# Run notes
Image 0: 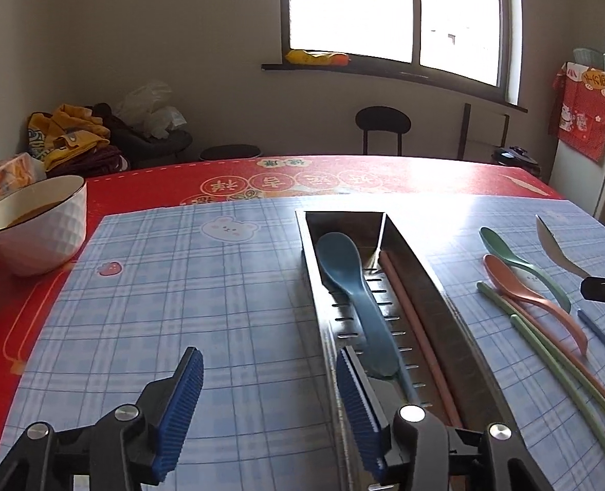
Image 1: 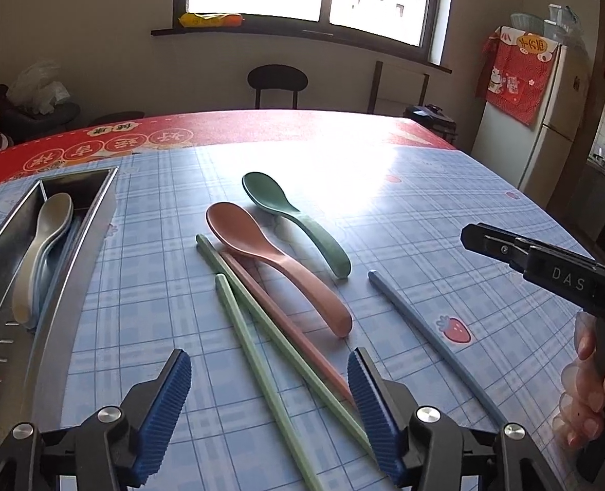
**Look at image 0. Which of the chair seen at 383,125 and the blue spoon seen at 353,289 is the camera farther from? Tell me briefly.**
Looks like the chair.

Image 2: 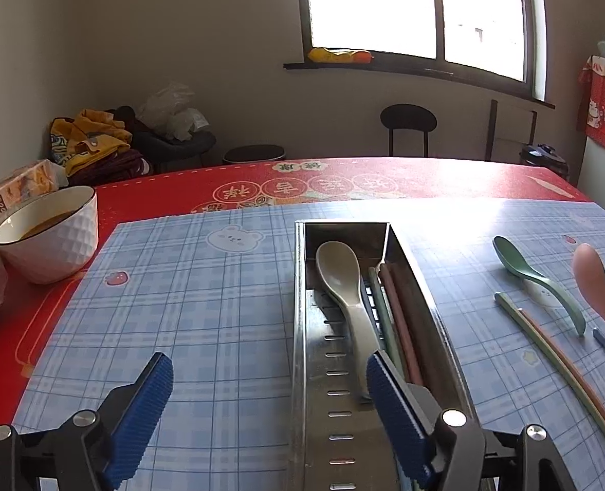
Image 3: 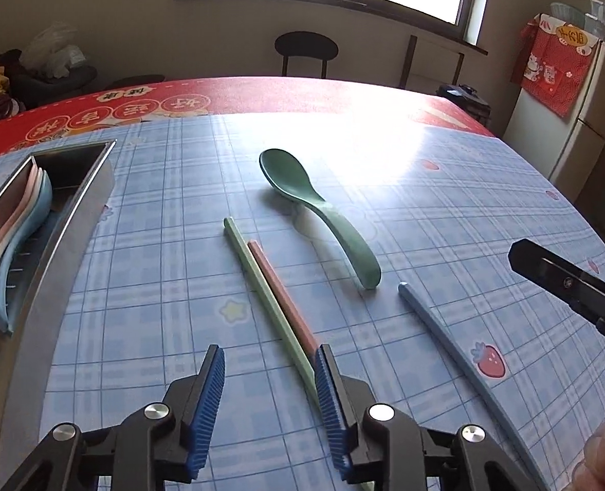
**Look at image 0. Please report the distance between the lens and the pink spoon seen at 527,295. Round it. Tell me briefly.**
Looks like 0.25 m.

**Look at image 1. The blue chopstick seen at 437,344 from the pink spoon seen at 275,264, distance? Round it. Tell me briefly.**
About 0.12 m apart.

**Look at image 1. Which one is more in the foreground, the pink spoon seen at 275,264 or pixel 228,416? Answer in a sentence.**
That would be pixel 228,416.

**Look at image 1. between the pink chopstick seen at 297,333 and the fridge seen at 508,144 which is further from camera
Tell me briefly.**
The fridge, by depth.

